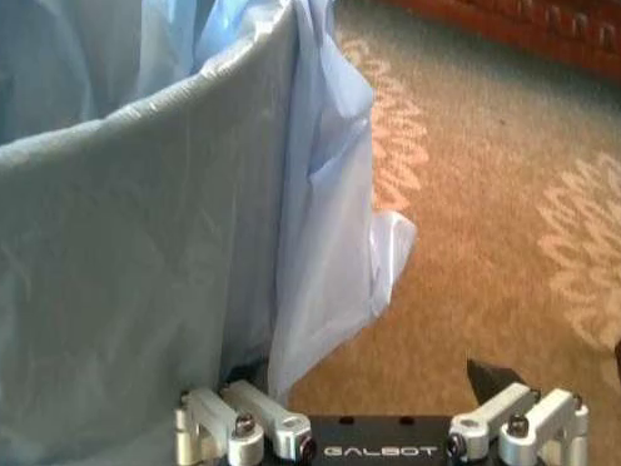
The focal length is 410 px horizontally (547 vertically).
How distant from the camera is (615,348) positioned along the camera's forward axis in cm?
40.5

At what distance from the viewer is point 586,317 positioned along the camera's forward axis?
1.397 feet

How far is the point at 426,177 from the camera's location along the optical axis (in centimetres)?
52.7

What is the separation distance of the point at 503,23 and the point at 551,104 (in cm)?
17.6

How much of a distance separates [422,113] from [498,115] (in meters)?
0.134

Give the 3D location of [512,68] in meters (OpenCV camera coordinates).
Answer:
(0.372, -0.227, 0.719)

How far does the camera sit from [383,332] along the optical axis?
39.4 centimetres

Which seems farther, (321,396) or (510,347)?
(510,347)

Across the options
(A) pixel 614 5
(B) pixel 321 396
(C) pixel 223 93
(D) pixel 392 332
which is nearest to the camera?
(C) pixel 223 93

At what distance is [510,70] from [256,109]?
72.2 cm

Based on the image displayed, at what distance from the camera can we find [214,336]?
0.482 ft

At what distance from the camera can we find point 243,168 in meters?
0.129

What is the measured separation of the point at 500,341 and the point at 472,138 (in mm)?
270

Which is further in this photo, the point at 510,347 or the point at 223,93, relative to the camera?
the point at 510,347

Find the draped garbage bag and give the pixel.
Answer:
(129, 278)

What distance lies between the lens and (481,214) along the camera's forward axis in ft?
1.642

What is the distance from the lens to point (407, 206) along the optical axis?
49.3 centimetres

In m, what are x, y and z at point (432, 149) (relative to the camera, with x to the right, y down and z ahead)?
(0.172, -0.088, 0.560)
